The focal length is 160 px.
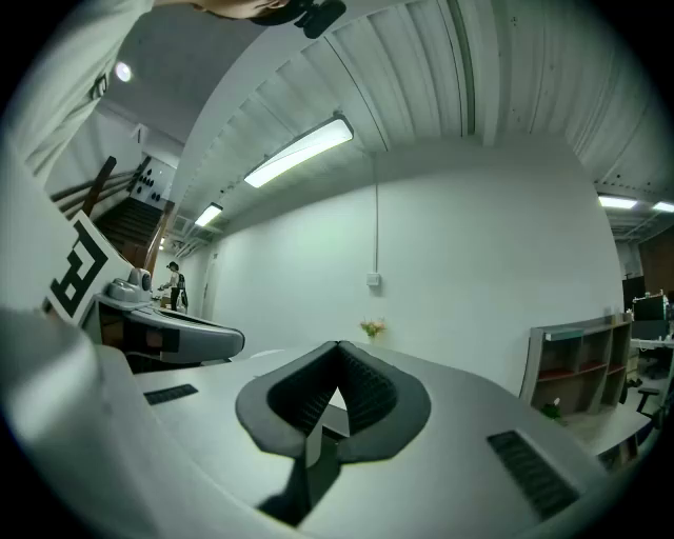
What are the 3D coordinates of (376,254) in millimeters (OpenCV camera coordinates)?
(283, -85, 1151)

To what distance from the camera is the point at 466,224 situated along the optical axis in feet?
2.830

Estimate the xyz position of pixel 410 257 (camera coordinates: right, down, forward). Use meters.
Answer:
(0.485, -0.056, 1.016)

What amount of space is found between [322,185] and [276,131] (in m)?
0.753

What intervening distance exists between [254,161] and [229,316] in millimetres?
2190

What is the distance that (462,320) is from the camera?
759 mm

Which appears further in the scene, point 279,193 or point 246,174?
point 279,193

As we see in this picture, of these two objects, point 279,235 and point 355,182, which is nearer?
point 355,182

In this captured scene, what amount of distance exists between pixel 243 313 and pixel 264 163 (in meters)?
1.777

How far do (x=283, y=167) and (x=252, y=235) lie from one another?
137.1 centimetres

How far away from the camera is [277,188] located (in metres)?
2.082

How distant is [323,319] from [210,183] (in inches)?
102.40

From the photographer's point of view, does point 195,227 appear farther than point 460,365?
Yes

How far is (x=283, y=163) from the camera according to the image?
1.194m

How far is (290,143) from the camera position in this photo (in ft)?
3.328

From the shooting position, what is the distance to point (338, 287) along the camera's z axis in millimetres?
1244

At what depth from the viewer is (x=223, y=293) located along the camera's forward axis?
2.359m

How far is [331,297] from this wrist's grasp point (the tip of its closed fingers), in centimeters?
117.0

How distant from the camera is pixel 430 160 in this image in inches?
42.76

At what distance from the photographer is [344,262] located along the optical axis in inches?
50.05

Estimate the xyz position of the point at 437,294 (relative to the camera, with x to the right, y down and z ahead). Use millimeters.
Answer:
(607, 175, 873)

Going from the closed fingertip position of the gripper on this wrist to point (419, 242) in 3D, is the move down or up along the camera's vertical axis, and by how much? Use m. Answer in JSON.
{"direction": "up", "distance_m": 0.209}

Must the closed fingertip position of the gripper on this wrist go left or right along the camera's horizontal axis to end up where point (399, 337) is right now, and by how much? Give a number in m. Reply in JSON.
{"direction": "right", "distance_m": 0.397}

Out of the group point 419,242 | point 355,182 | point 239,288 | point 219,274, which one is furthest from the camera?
point 219,274

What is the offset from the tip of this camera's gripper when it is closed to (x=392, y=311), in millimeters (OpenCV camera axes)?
(362, 245, 885)

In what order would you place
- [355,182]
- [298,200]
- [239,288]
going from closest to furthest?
[355,182], [298,200], [239,288]

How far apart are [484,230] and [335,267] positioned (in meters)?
1.117
